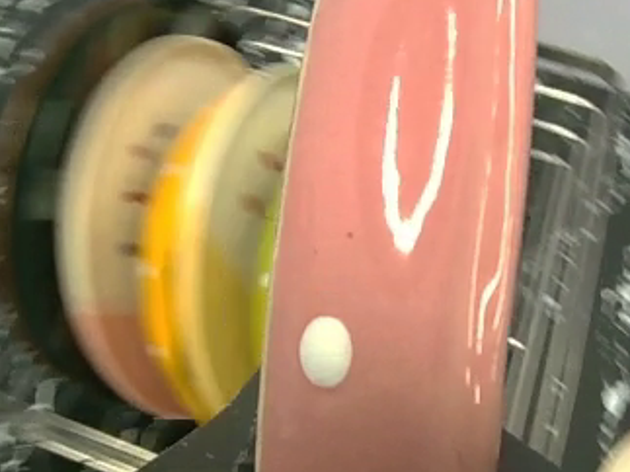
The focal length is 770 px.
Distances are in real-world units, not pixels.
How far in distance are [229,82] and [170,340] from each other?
16.3 centimetres

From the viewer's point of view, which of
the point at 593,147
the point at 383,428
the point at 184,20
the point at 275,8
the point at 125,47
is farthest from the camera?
the point at 275,8

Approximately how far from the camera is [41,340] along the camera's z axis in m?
0.360

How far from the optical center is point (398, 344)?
0.074 meters

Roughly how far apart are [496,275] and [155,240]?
292 millimetres

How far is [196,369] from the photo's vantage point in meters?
0.344

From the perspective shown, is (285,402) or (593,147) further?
(593,147)

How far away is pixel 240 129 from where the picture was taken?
1.194 ft

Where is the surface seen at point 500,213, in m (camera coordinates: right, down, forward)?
(0.018, -0.002, 0.075)

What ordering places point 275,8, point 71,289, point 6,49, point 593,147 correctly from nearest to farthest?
point 71,289 < point 593,147 < point 6,49 < point 275,8

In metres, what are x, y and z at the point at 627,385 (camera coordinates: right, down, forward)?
(0.214, 0.102, 0.506)

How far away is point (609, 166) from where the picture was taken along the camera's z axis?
25.73 inches

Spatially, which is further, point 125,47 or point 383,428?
point 125,47

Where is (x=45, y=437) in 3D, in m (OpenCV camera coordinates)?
(-0.162, 0.122, 0.462)

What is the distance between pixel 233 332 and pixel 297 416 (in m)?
0.280

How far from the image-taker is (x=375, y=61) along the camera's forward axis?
0.081 meters

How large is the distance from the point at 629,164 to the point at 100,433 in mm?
482

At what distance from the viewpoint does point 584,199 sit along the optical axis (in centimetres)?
62.1

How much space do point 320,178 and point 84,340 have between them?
302 millimetres

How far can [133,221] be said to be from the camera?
38.0 cm

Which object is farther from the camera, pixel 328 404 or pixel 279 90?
pixel 279 90

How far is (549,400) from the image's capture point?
1.626 ft
